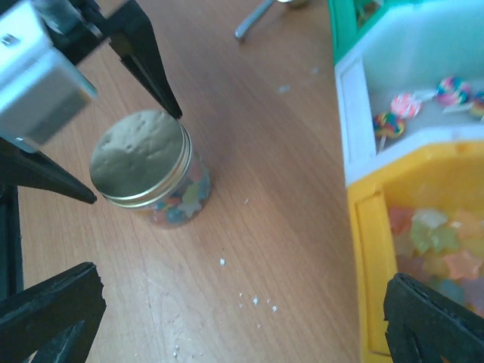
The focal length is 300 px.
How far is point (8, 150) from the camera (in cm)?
17.0
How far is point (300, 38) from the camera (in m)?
0.339
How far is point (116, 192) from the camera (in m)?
0.219
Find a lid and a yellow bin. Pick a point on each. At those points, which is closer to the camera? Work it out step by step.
Lid: pixel (138, 153), depth ~ 23.1 cm
Yellow bin: pixel (441, 177), depth ~ 17.4 cm
Compare the depths: 17.4 < 23.1
Answer: yellow bin
